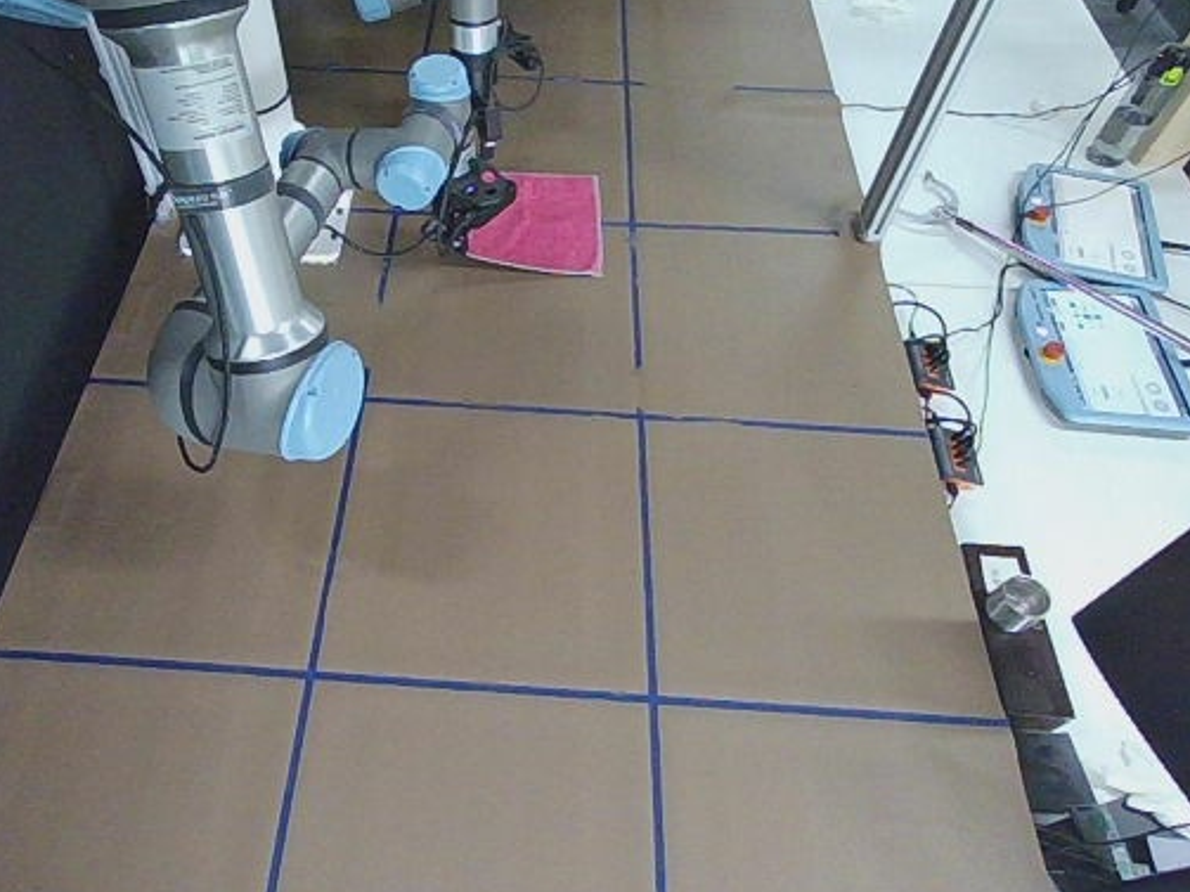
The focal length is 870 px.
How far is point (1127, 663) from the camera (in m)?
0.943
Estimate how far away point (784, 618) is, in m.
1.061
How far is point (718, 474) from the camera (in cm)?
117.9
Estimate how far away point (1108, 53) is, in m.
1.944
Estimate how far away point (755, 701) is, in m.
1.003
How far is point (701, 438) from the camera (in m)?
1.216
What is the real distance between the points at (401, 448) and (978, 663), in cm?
75.8
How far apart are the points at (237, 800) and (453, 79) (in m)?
0.873
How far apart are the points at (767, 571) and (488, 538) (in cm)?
35.4
